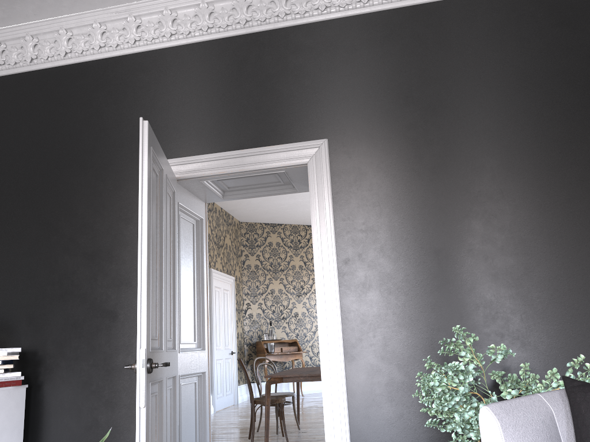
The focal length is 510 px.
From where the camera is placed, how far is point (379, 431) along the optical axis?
130 inches

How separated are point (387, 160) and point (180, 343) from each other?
79.9 inches

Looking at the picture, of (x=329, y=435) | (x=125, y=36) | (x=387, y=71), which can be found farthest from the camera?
(x=125, y=36)

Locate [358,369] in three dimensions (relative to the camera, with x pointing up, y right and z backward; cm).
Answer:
(-93, 42, -341)

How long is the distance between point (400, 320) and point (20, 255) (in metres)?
3.02

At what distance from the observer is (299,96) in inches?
154

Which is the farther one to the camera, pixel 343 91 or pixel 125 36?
pixel 125 36

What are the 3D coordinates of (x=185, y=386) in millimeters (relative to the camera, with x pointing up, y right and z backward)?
(-1199, -842, -3939)

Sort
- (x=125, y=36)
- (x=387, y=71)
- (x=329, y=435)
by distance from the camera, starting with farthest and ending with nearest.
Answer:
(x=125, y=36) → (x=387, y=71) → (x=329, y=435)

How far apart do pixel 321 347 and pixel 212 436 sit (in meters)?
3.65

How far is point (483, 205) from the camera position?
3469mm

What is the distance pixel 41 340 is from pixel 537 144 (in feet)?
12.8

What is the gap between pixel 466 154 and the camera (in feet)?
11.7

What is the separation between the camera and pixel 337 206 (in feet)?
12.0

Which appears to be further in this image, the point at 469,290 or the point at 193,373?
the point at 193,373

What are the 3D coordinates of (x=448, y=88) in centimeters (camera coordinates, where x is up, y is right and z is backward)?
(103, 111, -369)

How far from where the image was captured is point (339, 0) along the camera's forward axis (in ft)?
13.0

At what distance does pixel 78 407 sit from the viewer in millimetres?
3740

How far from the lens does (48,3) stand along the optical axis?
4.20 m

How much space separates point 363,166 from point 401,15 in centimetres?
123

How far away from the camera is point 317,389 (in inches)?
453

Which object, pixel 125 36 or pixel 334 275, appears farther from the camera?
pixel 125 36

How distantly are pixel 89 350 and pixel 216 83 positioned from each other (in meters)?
2.28
